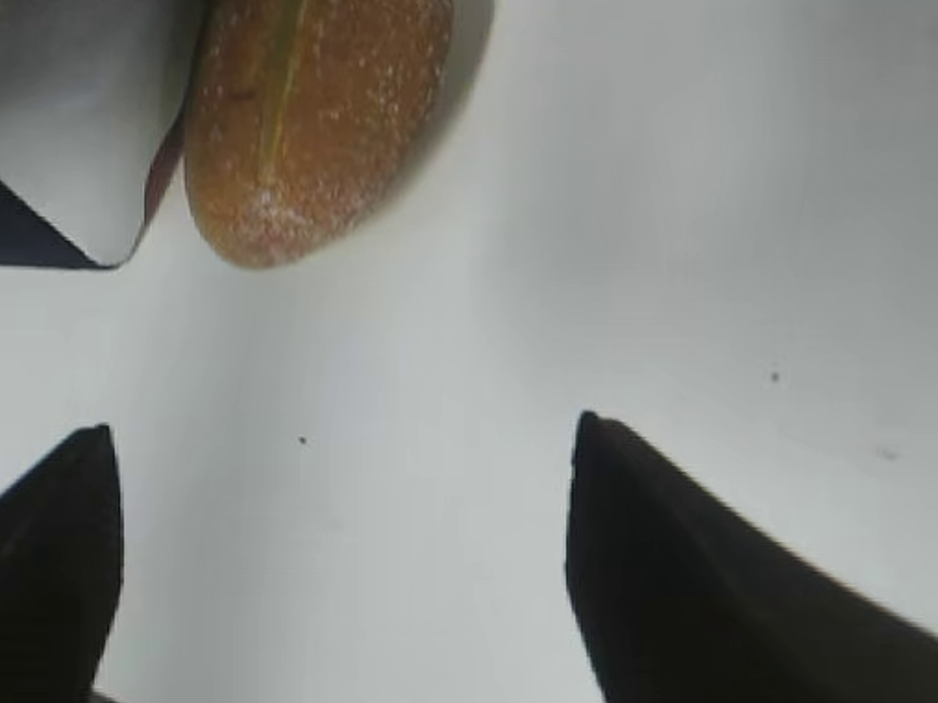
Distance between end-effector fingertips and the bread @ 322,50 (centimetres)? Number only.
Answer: 13.9
